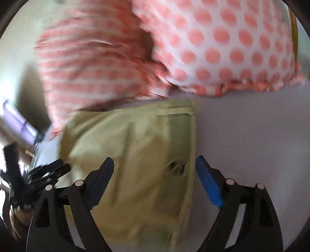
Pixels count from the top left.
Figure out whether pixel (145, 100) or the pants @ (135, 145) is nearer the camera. The pants @ (135, 145).
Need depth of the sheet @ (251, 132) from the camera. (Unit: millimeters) 138 mm.
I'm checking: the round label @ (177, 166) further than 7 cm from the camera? Yes.
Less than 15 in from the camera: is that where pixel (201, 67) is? Yes.
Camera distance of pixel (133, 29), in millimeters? 252 mm.
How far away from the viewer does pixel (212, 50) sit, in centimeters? 15.8 cm.
